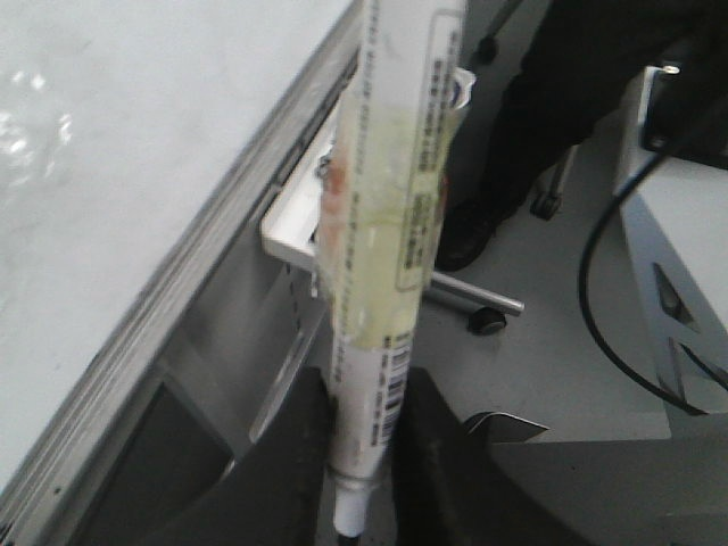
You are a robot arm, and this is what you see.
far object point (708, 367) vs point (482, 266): Point (482, 266).
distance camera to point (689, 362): 0.437m.
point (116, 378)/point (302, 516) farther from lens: Point (116, 378).
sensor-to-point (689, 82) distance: 0.361m.
